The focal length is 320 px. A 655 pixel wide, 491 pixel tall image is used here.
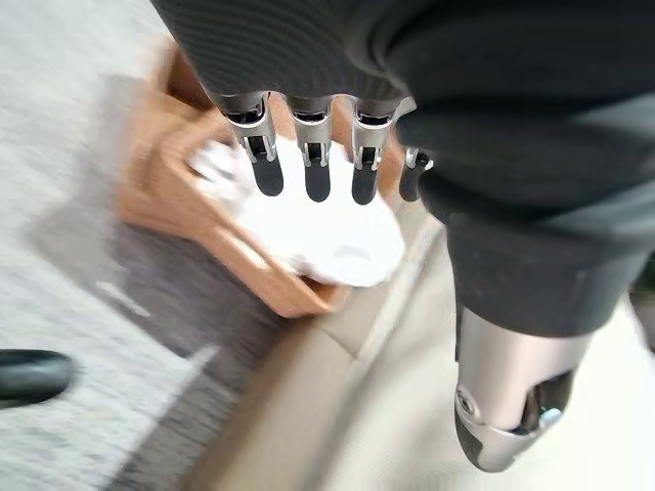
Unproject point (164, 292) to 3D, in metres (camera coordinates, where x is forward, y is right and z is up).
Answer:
(0.505, -0.266, -0.041)

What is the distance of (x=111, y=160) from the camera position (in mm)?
488

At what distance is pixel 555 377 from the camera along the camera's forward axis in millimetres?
73

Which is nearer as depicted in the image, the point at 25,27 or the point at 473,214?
the point at 473,214

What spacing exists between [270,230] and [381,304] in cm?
19.8

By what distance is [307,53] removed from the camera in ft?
0.224

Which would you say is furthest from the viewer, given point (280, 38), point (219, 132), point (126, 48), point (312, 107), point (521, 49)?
point (126, 48)

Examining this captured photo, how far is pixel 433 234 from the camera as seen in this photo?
58.7 cm

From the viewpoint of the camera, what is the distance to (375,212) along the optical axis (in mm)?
526

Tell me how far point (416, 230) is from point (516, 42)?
1.888 feet

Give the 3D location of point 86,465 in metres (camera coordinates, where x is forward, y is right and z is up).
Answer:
(0.417, -0.321, -0.260)

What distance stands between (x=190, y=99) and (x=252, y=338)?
0.438 meters

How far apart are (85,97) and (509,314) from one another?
2.093ft

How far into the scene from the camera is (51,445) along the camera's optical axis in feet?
1.307

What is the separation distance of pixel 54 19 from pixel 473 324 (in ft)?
2.325

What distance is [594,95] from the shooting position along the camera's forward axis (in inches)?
1.74

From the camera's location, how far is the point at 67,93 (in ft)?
1.531

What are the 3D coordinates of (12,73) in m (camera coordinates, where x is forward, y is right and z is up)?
(0.430, -0.438, 0.263)

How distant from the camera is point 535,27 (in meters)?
0.041

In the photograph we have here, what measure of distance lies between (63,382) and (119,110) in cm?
40.3

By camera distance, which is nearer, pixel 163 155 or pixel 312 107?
pixel 312 107

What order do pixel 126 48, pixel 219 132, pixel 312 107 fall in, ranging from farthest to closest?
pixel 126 48 > pixel 219 132 > pixel 312 107

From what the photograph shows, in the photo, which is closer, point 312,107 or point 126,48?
point 312,107
